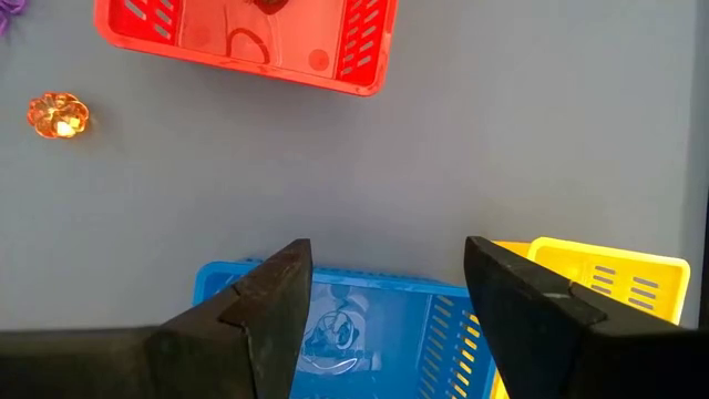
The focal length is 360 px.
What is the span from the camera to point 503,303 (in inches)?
3.26

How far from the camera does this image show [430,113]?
8.83 inches

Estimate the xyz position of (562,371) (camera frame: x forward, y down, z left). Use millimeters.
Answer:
(64, 31, -38)

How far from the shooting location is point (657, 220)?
0.901 ft

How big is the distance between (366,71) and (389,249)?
111 mm

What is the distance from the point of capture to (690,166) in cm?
27.7

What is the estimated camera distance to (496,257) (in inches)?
3.43

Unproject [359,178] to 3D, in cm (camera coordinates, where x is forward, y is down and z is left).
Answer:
(21.8, -1.1, -0.4)

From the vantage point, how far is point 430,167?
22.8 centimetres

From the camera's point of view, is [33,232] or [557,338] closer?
[557,338]

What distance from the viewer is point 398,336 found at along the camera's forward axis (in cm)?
23.3

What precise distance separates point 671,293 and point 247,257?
0.253 meters

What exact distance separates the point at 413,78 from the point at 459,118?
1.54 inches

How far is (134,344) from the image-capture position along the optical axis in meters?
0.034

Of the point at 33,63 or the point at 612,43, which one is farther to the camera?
the point at 612,43

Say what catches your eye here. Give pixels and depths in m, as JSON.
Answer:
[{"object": "blue basket", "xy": [331, 321], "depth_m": 0.222}, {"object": "orange pumpkin", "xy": [55, 114], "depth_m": 0.169}]

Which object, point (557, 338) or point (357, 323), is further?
point (357, 323)

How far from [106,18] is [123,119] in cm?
6.8
